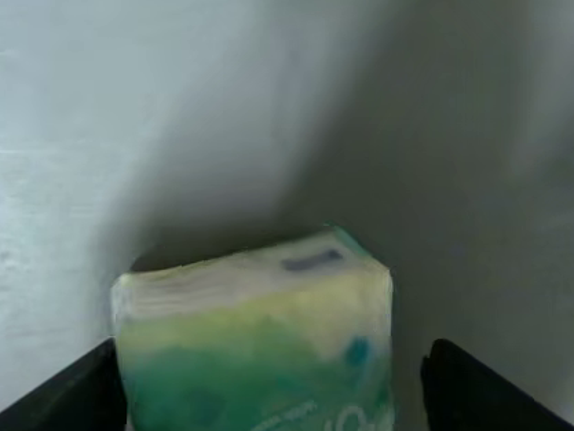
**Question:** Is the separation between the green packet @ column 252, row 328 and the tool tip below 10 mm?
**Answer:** no

